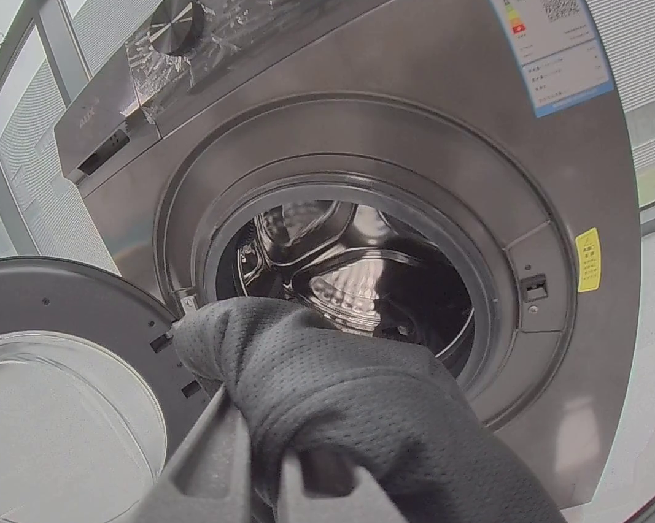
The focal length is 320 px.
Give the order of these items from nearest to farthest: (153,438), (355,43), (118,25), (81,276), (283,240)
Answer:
1. (355,43)
2. (81,276)
3. (153,438)
4. (283,240)
5. (118,25)

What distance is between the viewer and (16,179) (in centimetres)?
157.5

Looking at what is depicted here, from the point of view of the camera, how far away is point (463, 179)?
23.3 centimetres

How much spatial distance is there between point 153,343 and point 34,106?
1935 mm

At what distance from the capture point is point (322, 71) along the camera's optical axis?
21.1 cm

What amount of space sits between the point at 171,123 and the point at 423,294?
0.447 m

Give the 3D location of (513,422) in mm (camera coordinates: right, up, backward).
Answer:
(207, -179, -323)

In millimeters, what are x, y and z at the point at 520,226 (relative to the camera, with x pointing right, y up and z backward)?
(151, 22, -236)

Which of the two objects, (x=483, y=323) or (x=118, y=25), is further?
(x=118, y=25)

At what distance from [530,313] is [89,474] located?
49.5cm

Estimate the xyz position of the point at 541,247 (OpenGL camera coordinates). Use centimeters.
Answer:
(17.0, 0.6, -23.8)

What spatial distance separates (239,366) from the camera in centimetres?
8.1

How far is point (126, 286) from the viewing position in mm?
336

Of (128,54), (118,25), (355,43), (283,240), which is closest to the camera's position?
(355,43)

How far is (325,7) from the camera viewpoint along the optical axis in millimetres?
183

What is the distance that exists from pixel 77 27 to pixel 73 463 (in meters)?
1.751

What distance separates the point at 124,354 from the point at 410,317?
0.383 m

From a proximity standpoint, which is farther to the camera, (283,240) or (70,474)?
(283,240)

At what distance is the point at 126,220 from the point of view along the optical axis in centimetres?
34.9

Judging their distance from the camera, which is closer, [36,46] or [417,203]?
[417,203]

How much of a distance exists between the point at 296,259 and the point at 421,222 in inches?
17.14

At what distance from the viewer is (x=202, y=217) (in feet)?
1.040

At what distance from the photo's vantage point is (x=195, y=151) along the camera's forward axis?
273 millimetres
